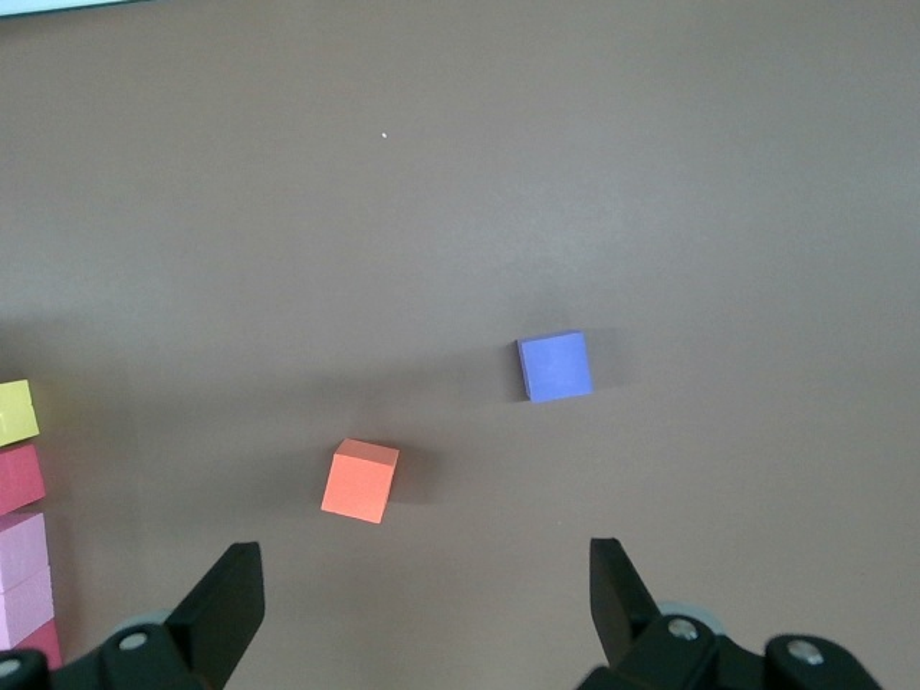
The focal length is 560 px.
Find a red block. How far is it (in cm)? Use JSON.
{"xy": [20, 475], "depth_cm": 58.3}
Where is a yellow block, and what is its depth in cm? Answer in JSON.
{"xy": [17, 416], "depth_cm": 58.5}
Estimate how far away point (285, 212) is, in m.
0.580
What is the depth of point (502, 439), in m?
0.597
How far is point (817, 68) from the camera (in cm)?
55.8
